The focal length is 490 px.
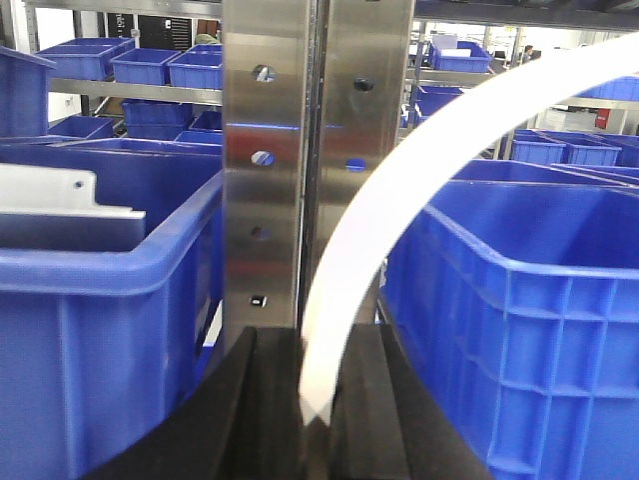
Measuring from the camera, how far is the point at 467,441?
34.9 centimetres

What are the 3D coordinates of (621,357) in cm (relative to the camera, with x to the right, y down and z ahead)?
(19.1, 8.4, 30.1)

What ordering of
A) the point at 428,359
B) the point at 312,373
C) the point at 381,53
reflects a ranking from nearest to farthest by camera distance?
the point at 312,373 → the point at 381,53 → the point at 428,359

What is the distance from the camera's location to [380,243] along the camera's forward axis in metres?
0.097

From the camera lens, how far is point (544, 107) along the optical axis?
0.093 meters

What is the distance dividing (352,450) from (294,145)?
0.242 meters

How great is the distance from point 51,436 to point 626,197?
2.213 ft

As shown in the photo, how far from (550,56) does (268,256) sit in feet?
0.820

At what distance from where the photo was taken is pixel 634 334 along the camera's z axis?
29.6 cm

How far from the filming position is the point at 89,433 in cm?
26.3

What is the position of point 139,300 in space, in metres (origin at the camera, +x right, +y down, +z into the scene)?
(-0.082, 0.040, 0.243)

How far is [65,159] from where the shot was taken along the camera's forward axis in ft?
2.224

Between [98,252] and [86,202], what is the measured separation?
26mm

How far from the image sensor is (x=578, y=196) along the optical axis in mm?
702

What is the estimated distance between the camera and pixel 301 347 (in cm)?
10.1

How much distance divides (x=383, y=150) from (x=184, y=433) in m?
0.247

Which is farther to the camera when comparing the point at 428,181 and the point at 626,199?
the point at 626,199

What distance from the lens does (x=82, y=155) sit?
67.3 centimetres

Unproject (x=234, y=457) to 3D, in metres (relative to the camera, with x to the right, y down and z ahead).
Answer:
(-0.011, 0.037, 0.076)

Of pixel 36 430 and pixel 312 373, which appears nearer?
pixel 312 373

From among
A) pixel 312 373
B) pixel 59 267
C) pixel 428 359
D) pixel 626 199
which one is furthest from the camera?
pixel 626 199

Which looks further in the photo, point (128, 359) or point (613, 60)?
point (128, 359)

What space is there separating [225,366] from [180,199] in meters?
0.603
